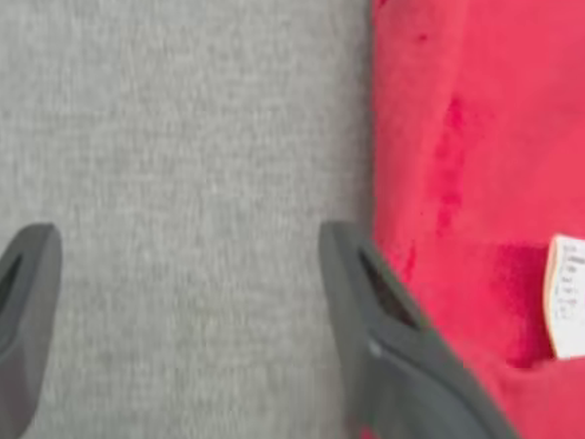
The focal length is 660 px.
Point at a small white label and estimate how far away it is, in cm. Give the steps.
Position in the image: (577, 253)
Edges: (573, 238), (574, 356)
Span in the image = sqrt((574 - 573)^2 + (356 - 238)^2) = 118 px
Actual span ≈ 3.2 cm
Distance from the camera = focal length * actual span / span in the image = 660 * 3.2 / 118 = 17.9 cm
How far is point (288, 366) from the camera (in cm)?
15.4
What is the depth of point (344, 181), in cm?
17.6
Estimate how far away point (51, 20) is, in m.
0.164
